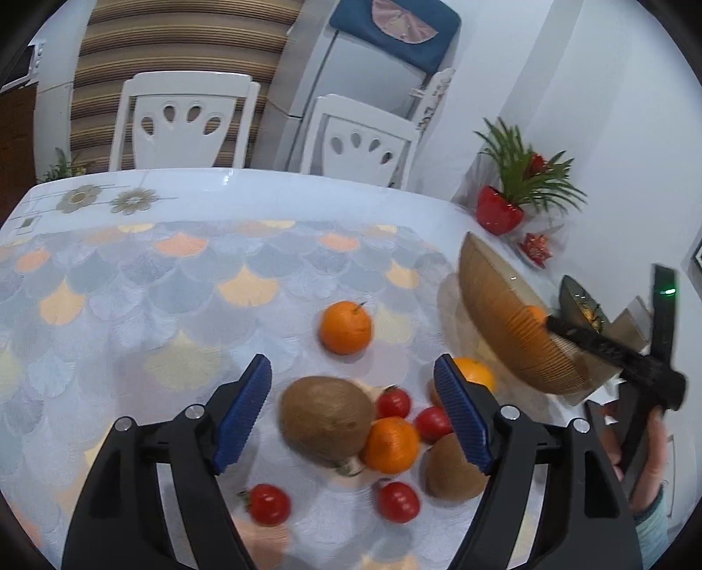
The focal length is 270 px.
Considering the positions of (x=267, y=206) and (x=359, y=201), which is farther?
(x=359, y=201)

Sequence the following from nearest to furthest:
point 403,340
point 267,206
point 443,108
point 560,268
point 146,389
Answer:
point 146,389, point 403,340, point 267,206, point 560,268, point 443,108

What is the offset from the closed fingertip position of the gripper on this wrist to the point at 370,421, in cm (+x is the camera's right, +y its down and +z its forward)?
(1.1, 4.4, 1.7)

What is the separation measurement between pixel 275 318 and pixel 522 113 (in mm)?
908

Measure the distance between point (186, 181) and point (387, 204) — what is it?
1.268ft

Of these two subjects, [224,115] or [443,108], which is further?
[443,108]

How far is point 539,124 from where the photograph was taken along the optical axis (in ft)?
2.002

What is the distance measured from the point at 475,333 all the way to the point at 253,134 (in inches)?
62.94

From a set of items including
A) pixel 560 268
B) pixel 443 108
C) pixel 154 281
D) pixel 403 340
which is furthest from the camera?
pixel 443 108

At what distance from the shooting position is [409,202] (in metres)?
0.610

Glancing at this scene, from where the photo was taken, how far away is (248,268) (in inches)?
9.83

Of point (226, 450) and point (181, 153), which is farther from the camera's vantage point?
point (181, 153)

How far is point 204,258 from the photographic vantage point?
0.236 m

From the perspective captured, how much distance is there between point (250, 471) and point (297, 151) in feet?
3.652

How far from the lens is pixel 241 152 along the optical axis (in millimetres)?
572

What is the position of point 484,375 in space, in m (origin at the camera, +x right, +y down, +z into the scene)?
(0.111, 0.073, 0.199)

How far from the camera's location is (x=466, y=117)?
0.665m

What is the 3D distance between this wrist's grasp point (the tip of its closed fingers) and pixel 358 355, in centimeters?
10.5

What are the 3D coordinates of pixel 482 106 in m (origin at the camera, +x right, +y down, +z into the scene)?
(0.393, -0.549, 0.607)

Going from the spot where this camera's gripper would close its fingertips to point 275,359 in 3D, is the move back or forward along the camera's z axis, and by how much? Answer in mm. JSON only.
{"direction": "forward", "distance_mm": 68}

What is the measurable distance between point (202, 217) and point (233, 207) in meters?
0.052

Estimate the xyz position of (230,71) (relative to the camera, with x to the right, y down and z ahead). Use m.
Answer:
(-0.673, -1.208, 1.023)

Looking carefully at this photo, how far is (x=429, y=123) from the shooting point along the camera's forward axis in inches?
30.96

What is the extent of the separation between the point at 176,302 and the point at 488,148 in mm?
806

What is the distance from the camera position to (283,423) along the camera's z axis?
148 millimetres

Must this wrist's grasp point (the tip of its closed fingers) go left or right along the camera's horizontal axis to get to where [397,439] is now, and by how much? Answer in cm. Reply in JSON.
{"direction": "right", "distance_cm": 3.0}

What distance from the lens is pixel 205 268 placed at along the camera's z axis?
0.745 ft
